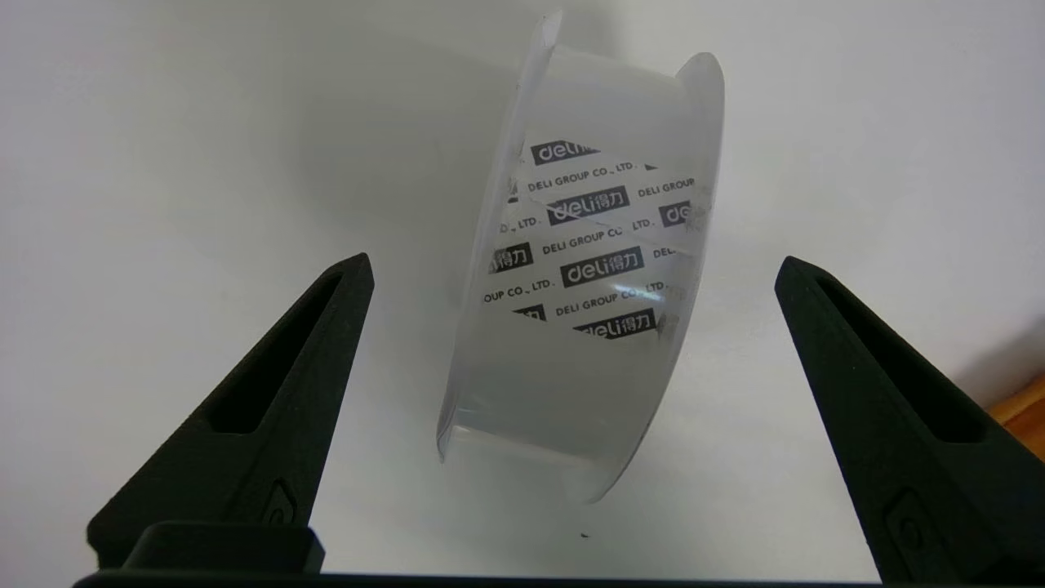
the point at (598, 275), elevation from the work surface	9.9 centimetres
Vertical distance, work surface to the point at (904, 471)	11.6 centimetres
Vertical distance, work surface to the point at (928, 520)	12.2 centimetres
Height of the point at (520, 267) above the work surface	10.0 centimetres
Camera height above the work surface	18.4 centimetres
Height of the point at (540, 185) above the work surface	9.8 centimetres
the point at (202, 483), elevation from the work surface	12.7 centimetres
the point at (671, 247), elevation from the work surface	9.8 centimetres
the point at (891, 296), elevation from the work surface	0.0 centimetres
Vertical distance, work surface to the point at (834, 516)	0.0 centimetres
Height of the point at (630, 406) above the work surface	9.7 centimetres
